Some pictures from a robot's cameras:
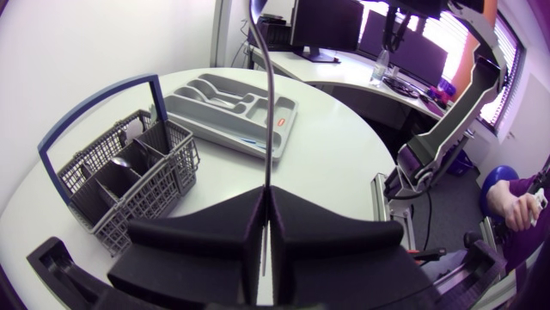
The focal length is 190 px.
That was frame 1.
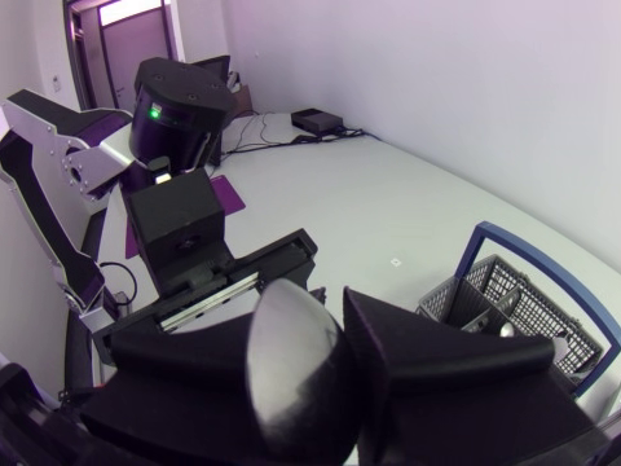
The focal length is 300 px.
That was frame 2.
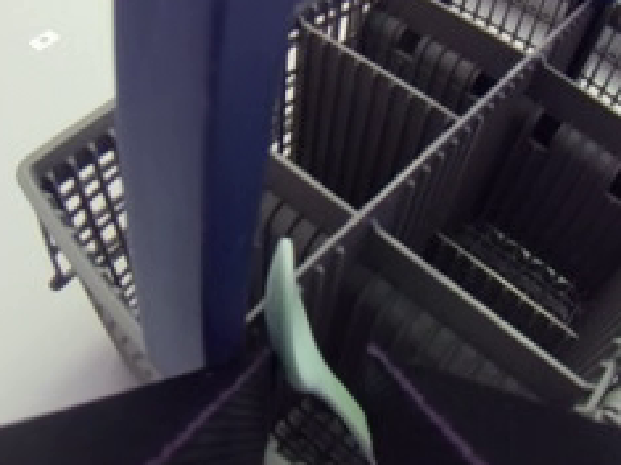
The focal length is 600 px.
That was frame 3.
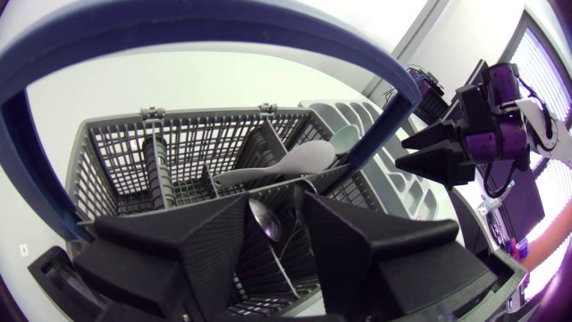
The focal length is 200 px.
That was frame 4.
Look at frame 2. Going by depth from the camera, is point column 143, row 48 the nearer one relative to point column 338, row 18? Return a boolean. false
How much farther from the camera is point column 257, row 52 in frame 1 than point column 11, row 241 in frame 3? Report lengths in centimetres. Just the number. 94.0
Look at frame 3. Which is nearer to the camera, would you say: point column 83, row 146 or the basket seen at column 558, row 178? point column 83, row 146
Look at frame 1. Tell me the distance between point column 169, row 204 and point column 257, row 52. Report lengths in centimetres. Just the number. 115.2
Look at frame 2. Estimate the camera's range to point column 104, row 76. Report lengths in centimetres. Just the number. 301.4
